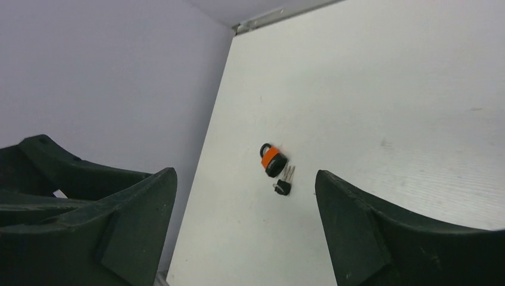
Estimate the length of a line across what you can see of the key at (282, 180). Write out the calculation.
Actual size ≈ 5.1 cm
Opposite edges: (280, 194), (285, 167)
Size in pixels = sqrt((285 - 280)^2 + (194 - 167)^2) = 27 px
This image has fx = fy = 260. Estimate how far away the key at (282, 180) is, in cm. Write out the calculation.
Distance = focal length * actual size / size in pixels = 260 * 5.1 / 27 = 49.1 cm
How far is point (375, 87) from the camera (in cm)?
38.8
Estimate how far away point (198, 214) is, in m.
0.65
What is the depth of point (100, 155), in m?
0.60
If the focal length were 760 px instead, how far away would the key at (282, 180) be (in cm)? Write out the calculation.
Distance = focal length * actual size / size in pixels = 760 * 5.1 / 27 = 143.6 cm
